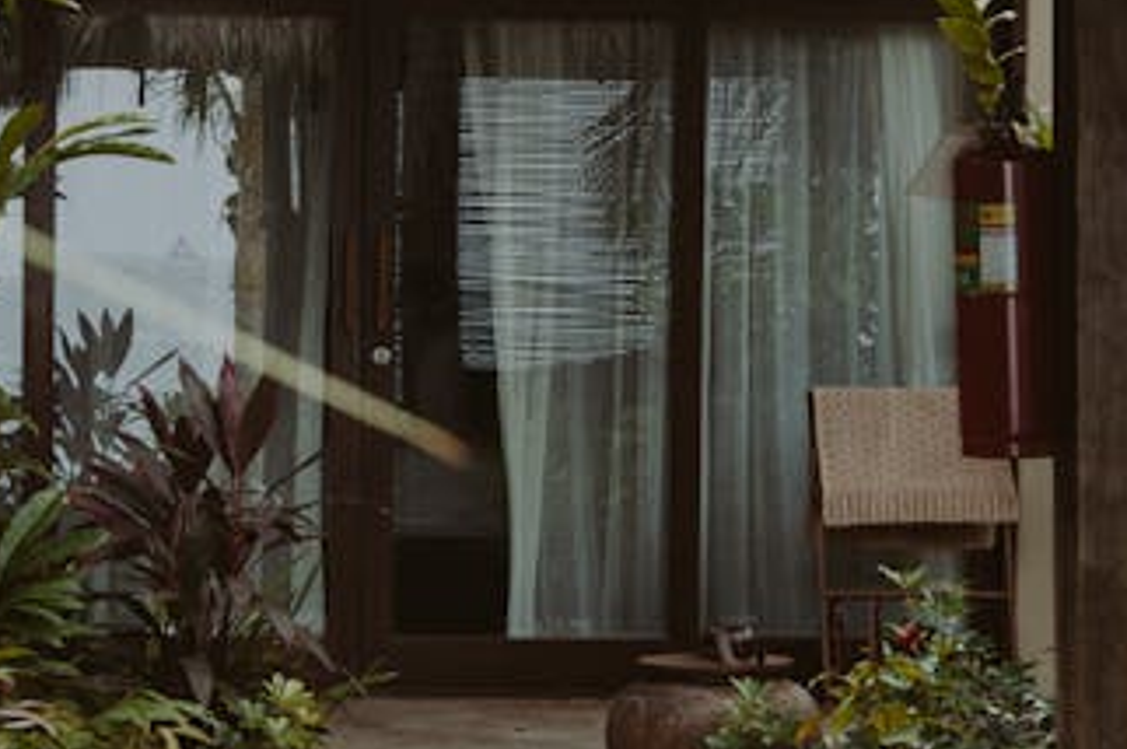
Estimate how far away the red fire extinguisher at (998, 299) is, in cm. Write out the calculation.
Endpoints: (1004, 137), (1004, 464)
True size ≈ 40.9 cm
Apparent size = 464 − 137 = 327 px
Focal length ≈ 3240 px
Depth = focal length × true size / apparent size = 3240 × 40.9 / 327 = 405.2 cm
